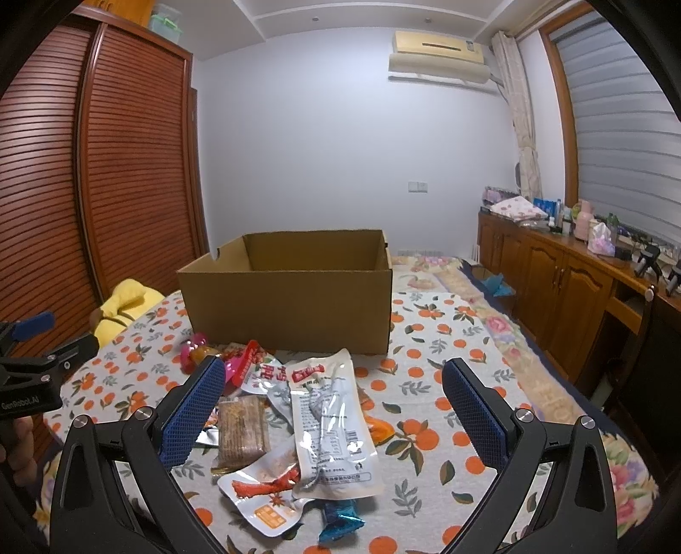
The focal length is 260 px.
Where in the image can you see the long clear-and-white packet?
[330, 422]

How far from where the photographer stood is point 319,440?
19.1cm

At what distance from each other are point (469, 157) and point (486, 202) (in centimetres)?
42.7

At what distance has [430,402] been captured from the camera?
0.843 ft

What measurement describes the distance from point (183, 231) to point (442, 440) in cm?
140.6

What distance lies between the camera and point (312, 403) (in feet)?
0.770

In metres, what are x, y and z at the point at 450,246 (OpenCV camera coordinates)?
(1.065, -0.324, 2.212)

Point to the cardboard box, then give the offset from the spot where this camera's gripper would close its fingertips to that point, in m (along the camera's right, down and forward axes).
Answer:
(290, 307), offset (-0.057, -0.005, 0.201)

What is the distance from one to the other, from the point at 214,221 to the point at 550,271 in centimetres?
269.3

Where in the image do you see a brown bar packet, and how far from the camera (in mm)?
[242, 430], 210 mm

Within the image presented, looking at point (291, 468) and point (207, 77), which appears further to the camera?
point (207, 77)

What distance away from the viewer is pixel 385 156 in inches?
77.35

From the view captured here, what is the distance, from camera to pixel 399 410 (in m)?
0.251

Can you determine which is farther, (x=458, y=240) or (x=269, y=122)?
(x=458, y=240)

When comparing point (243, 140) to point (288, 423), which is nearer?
point (288, 423)

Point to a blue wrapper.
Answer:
(340, 517)

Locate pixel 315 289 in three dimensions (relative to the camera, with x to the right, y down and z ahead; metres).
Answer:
(-0.022, 0.008, 0.313)

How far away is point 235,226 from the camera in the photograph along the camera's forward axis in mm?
2288

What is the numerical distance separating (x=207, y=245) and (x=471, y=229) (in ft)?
8.145

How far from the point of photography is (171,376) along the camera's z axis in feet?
0.988

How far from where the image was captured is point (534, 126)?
1341 millimetres
